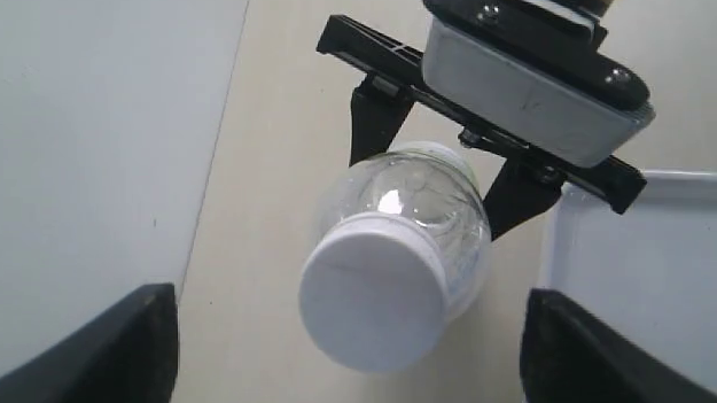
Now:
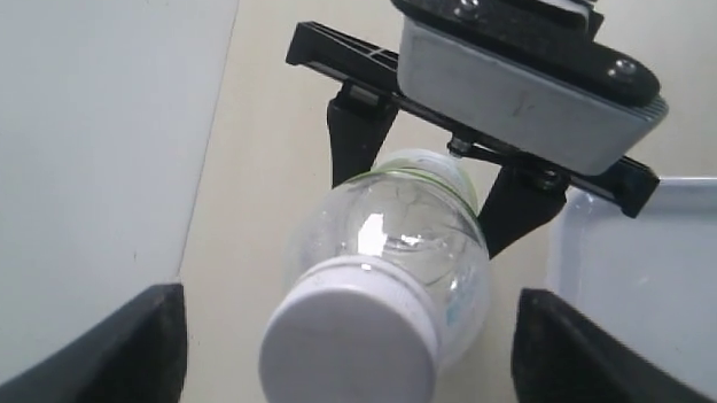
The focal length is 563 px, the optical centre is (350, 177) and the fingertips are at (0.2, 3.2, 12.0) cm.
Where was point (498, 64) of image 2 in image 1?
[512, 65]
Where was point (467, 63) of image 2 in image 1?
[485, 62]
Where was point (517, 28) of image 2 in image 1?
[531, 35]
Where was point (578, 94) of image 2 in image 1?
[579, 96]
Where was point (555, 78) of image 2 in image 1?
[560, 81]
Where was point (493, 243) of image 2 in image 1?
[495, 228]
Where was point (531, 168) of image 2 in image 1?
[532, 162]
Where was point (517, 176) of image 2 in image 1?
[519, 169]
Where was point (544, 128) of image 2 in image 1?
[548, 124]
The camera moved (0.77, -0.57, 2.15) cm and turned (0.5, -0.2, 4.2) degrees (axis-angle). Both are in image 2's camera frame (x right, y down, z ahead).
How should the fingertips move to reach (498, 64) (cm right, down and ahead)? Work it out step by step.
In image 1: (512, 65)
Lens distortion: small
Corrected for the turn = (512, 65) rotated by (-0.5, 0.2, -4.2) degrees = (505, 58)
Disparity in x = 505 − 498 = 7 px, too small to triangulate
Depth ≈ 12.9 cm
Right of the camera = (x − centre x) × depth / focal length = (498 − 350) × 12.9 / 563 = 3.4 cm
Down from the camera = (y − centre y) × depth / focal length = (64 − 177) × 12.9 / 563 = -2.6 cm
From the fingertips = (right, down, depth) − fingertips = (3.4, -2.6, 12.9) − (0.2, 3.2, 12.0) = (3.2, -5.8, 0.9) cm
Is that point where the fingertips would close? no
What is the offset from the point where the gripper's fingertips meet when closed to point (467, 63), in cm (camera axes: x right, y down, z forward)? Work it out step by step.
In image 1: (485, 62)
Lens distortion: small, but the parallax is too slight for a reliable depth
Depth ≈ 13.2 cm
Right of the camera = (x − centre x) × depth / focal length = (467 − 350) × 13.2 / 563 = 2.7 cm
Down from the camera = (y − centre y) × depth / focal length = (63 − 177) × 13.2 / 563 = -2.7 cm
From the fingertips = (right, down, depth) − fingertips = (2.7, -2.7, 13.2) − (0.2, 3.2, 12.0) = (2.5, -5.9, 1.2) cm
Is that point where the fingertips would close? no
